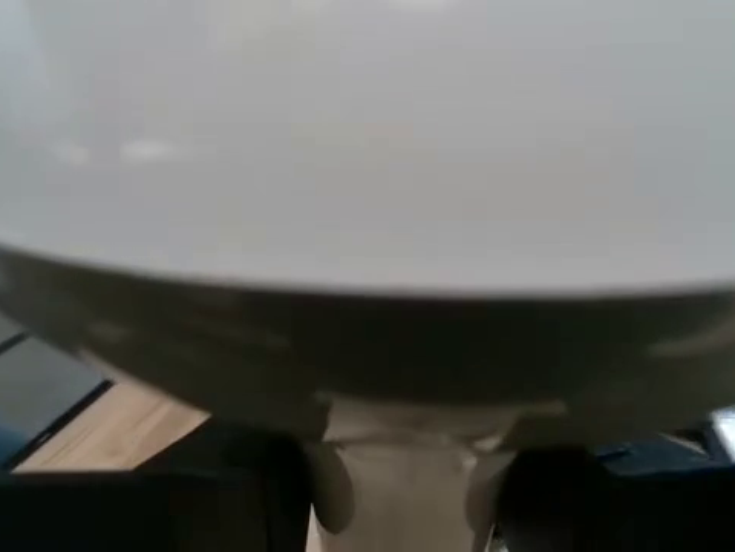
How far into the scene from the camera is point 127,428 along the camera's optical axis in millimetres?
565

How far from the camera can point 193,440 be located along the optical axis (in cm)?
6.4

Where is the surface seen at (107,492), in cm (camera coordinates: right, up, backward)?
(-1.8, -1.5, -3.4)

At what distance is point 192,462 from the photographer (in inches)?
2.29

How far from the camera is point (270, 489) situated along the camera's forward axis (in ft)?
0.20

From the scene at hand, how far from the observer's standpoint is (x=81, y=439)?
545mm

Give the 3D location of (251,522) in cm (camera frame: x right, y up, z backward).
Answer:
(-1.3, -2.7, -5.4)

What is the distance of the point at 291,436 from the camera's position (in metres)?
0.07

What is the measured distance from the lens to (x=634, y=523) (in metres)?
0.05

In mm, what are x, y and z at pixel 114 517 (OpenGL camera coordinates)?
(-18, -17, -35)

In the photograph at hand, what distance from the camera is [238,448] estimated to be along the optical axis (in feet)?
0.20

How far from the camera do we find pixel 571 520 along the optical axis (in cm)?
6.3
